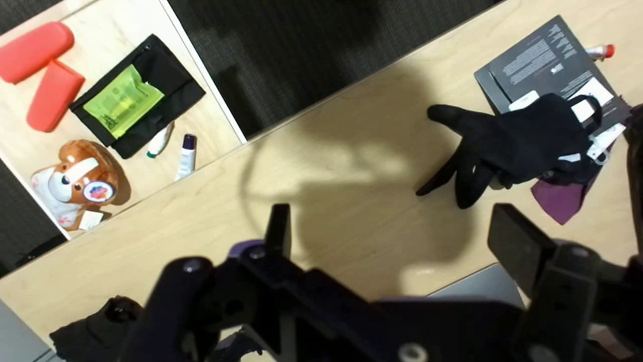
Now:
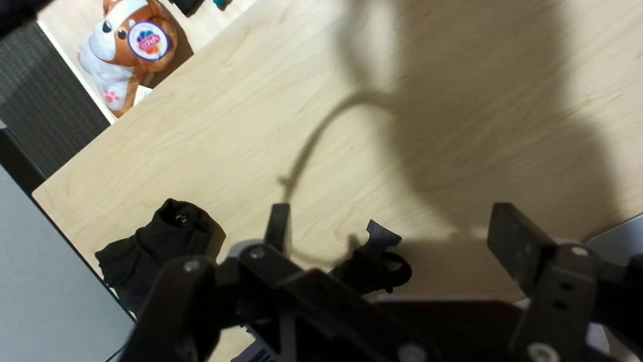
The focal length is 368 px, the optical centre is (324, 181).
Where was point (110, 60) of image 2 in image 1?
[66, 201]
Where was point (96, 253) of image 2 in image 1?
[50, 334]
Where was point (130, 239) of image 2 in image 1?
[80, 327]
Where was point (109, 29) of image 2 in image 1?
[67, 182]
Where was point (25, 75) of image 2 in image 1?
out of view
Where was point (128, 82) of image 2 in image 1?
[77, 211]
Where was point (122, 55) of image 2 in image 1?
[76, 198]
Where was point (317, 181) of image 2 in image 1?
hidden
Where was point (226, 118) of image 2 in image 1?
[156, 246]
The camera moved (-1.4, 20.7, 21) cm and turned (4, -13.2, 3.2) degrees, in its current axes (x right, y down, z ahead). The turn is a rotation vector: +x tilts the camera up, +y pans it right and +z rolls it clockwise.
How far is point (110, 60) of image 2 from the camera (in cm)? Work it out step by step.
Same point in image 1: (66, 201)
Lens distortion: small
With the camera's turn undone = (66, 201) rotated by (-4, 13.2, -3.2) degrees = (177, 234)
Disparity in y = 234 - 60 = 174 px
Pixels from centre = 234 - 181 = 53 px
Depth = (focal length · move down - pixels from centre · move ahead) / disparity = (368 · 20.7 - 53 · 21) / 174 = (7617.6 - 1113) / 174 = 6504.6 / 174 = 37.4 cm
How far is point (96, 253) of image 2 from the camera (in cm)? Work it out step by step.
Same point in image 1: (50, 334)
Lens distortion: small
With the camera's turn undone = (50, 334) rotated by (-4, 13.2, -3.2) degrees = (167, 355)
Disparity in y = 355 - 253 = 102 px
Pixels from centre = 355 - 181 = 174 px
Depth = (focal length · move down - pixels from centre · move ahead) / disparity = (368 · 20.7 - 174 · 21) / 102 = (7617.6 - 3654) / 102 = 3963.6 / 102 = 38.9 cm
